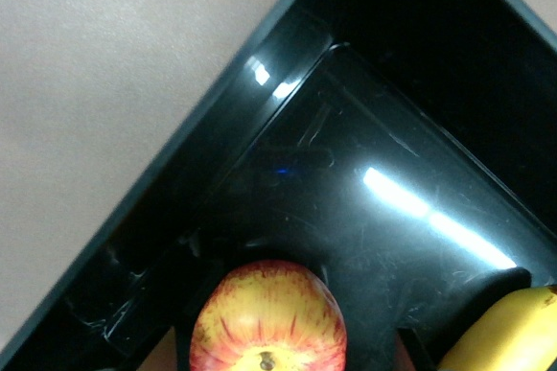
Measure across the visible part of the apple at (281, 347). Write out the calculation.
Physical size ≈ 6.6 cm
Opposite edges: (192, 339), (344, 354)
Size in the image = √((344 − 192)² + (354 − 339)²) = 153 px
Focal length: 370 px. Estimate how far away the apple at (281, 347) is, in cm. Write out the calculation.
Depth = focal length × physical size / size in the image = 370 × 6.6 / 153 = 16.0 cm
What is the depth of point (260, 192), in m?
0.21
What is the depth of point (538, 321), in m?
0.19
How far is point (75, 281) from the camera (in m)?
0.11
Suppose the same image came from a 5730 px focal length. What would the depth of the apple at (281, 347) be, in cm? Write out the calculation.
Depth = focal length × physical size / size in the image = 5730 × 6.6 / 153 = 247.2 cm
